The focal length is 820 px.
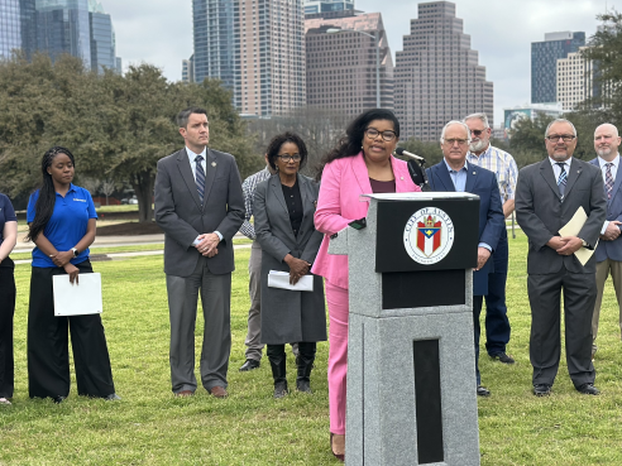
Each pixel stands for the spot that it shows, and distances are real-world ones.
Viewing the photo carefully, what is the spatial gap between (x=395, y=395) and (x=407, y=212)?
39.8 inches

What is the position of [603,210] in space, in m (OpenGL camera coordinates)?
(2.45, 0.19, -6.98)

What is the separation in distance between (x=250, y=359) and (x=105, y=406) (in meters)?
1.95

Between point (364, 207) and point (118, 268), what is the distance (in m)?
15.0

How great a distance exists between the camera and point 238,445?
553 centimetres

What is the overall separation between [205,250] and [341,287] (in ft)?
7.03

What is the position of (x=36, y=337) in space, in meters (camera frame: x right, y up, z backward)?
(-2.33, -0.89, -6.86)

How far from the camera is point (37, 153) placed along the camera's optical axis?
41779mm

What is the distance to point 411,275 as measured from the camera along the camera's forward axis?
4546mm

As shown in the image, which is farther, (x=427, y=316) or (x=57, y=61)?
(x=57, y=61)

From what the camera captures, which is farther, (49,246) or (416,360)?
(49,246)

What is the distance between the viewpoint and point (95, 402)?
6.78 m

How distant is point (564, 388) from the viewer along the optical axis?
7.00 metres

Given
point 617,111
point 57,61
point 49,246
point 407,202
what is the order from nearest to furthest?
point 407,202 < point 49,246 < point 617,111 < point 57,61

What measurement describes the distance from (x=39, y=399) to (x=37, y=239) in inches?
53.7

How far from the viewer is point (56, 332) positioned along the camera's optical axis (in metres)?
6.91

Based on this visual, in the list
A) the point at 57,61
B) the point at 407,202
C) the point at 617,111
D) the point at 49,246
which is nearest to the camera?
the point at 407,202

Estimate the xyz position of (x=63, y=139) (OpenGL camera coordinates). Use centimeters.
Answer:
(-1103, 418, -3619)

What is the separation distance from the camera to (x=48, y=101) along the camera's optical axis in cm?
4465

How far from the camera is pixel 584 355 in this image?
6861 millimetres

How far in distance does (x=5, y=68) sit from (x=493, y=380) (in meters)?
49.1

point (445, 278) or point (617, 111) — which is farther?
point (617, 111)

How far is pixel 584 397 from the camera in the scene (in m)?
6.65
